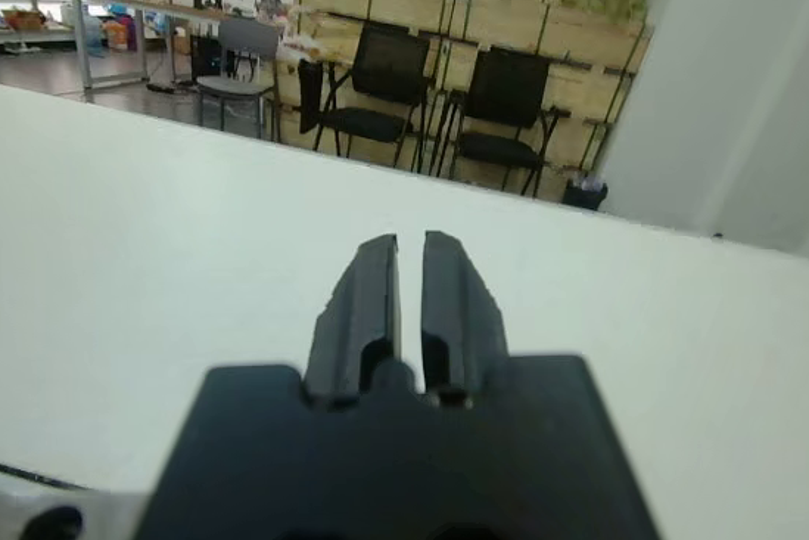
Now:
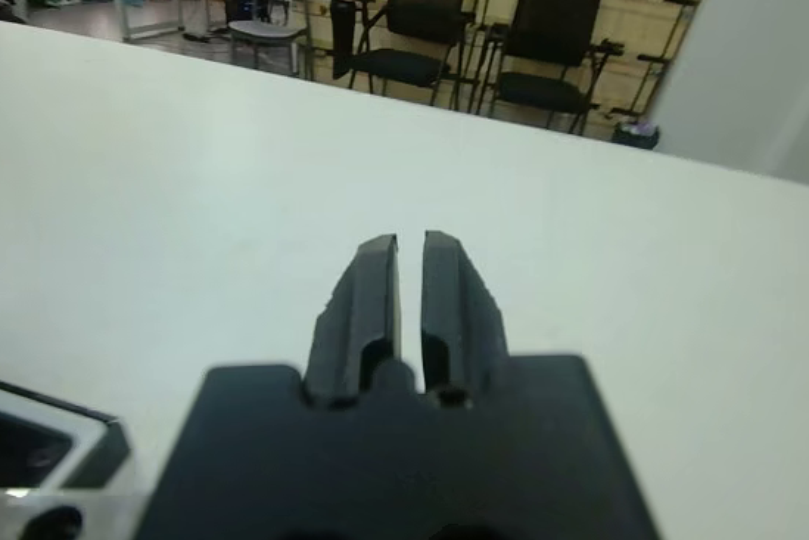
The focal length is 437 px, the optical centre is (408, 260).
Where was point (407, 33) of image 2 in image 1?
[372, 93]
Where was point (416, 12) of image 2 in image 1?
[380, 75]
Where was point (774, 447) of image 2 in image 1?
[736, 504]
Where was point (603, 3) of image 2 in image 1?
[551, 73]
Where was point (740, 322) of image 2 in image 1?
[696, 382]
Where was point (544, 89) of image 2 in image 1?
[500, 148]
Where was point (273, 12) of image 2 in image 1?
[239, 67]
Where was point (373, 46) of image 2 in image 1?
[339, 104]
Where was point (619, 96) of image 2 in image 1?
[569, 155]
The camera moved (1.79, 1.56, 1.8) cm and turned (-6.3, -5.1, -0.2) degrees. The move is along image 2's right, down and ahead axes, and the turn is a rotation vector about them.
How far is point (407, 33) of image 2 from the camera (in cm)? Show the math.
Match in image 1: (372, 93)
Lens distortion: small
Without the rotation = (372, 93) rotated by (6.3, 5.1, 0.2) degrees = (411, 36)
Disparity in x = 411 − 407 = 4 px, too small to triangulate
Depth by eye ≈ 271.9 cm
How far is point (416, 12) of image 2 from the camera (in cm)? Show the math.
Match in image 1: (380, 75)
Lens distortion: small
Without the rotation = (380, 75) rotated by (6.3, 5.1, 0.2) degrees = (419, 16)
Disparity in y = 16 − 12 = 4 px, too small to triangulate
Depth by eye ≈ 266.0 cm
